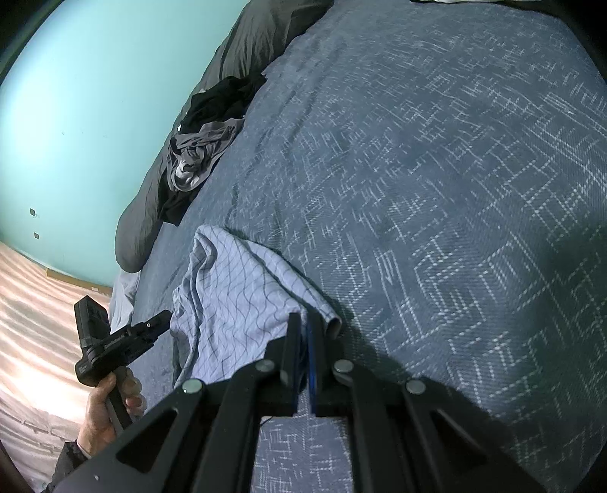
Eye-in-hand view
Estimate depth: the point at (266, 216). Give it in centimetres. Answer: 22.5 centimetres.
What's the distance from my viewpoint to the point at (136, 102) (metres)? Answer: 0.730 metres.
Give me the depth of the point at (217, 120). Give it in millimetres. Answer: 518 millimetres.
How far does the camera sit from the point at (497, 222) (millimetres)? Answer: 66 millimetres.
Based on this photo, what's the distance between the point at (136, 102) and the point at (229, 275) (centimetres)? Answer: 122.2 centimetres.
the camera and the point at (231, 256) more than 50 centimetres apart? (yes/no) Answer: No.
